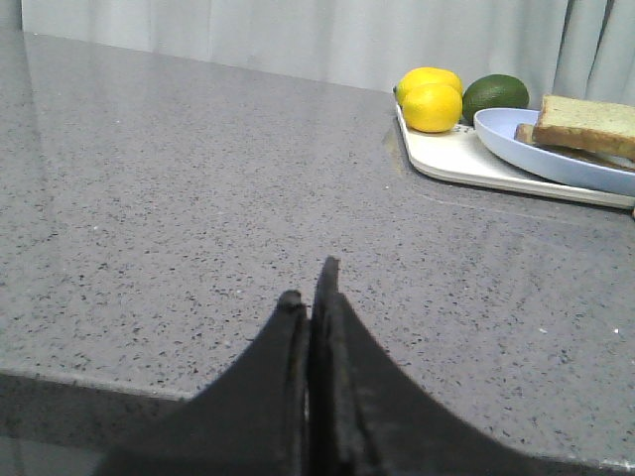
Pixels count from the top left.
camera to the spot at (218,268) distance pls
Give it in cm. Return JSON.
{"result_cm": 26.5}
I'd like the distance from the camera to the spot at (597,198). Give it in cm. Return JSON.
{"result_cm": 42.4}
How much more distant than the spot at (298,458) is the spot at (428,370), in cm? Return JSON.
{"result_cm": 15.5}
